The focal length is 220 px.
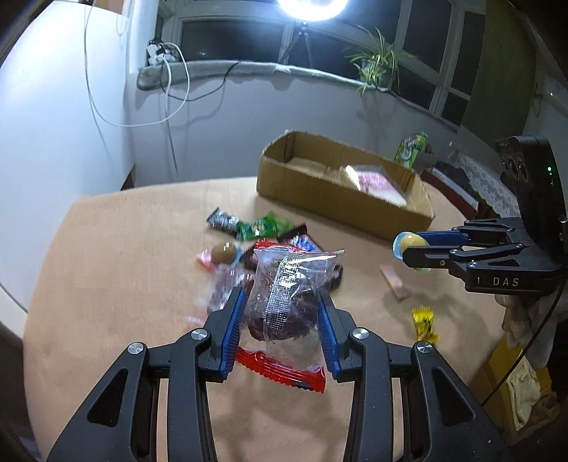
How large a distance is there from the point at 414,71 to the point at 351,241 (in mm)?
1970

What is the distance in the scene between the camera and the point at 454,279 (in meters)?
0.254

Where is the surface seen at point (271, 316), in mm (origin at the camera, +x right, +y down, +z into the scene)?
(-4, 36, 93)

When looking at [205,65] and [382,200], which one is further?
[205,65]

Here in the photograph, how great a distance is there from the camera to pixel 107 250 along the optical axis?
202mm

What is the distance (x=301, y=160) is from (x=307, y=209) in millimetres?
160

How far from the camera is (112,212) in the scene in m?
0.247

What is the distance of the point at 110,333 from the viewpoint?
140 mm

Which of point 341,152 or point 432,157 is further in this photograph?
point 432,157

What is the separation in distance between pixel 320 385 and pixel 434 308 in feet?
0.686

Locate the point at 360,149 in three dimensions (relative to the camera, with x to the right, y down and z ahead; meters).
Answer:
(0.152, -0.164, 0.373)

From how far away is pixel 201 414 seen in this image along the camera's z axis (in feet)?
0.131

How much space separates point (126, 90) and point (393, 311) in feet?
2.663

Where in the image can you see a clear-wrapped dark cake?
[284,306]

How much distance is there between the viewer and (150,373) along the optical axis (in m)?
0.057

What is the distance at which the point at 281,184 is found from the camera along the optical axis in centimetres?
28.8

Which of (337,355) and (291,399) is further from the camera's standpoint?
(291,399)

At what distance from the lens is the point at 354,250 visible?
26.9cm
